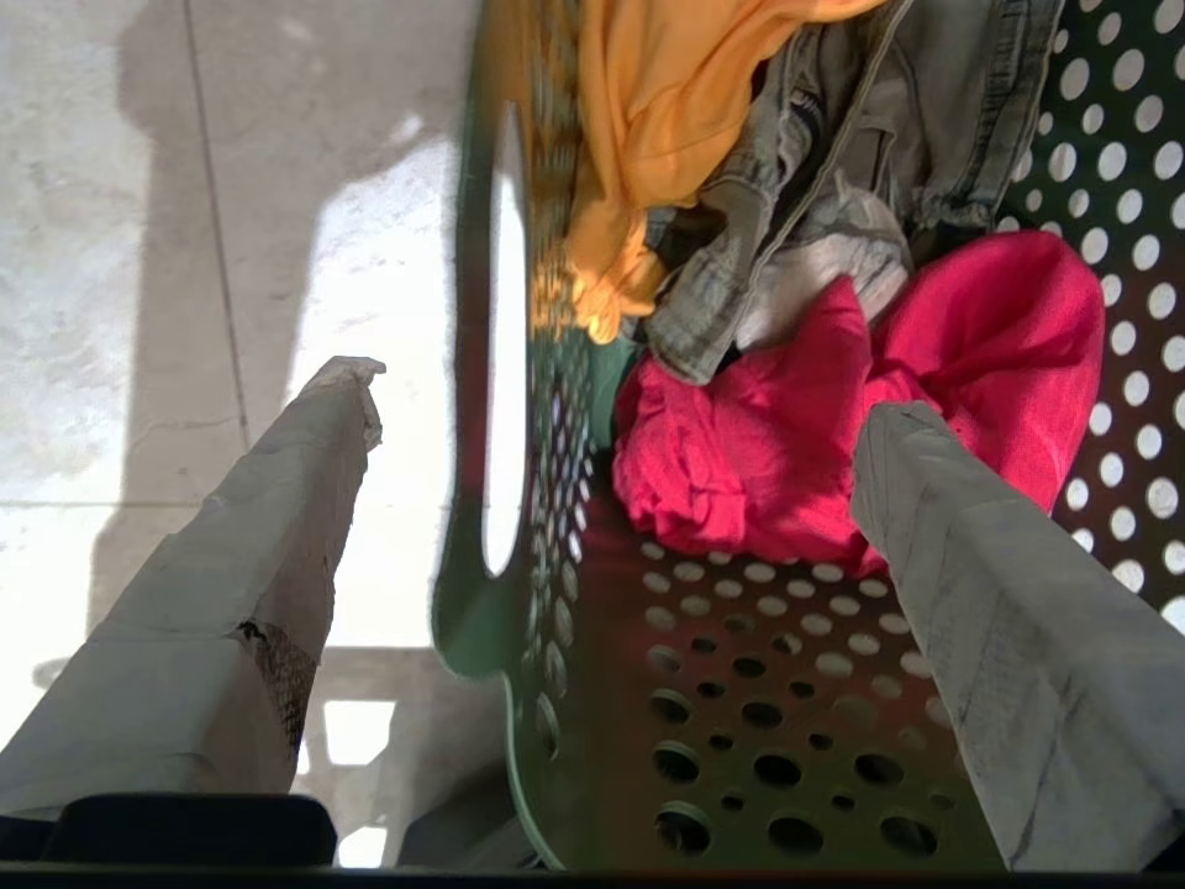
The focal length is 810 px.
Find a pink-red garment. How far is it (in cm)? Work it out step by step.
Location: (984, 347)
Edges: (625, 505), (1101, 339)
Span in pixels = √((1101 − 625)² + (505 − 339)²) = 504 px
Actual span ≈ 23.1 cm
Depth = focal length × actual span ÷ span in pixels = 810 × 23.1 ÷ 504 = 37.1 cm
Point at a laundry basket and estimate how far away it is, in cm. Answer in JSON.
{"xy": [732, 742], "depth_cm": 31.6}
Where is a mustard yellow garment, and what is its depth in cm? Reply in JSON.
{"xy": [672, 51], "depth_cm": 28.9}
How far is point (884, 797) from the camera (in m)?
0.292
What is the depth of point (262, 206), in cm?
48.3
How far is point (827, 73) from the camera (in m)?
0.410
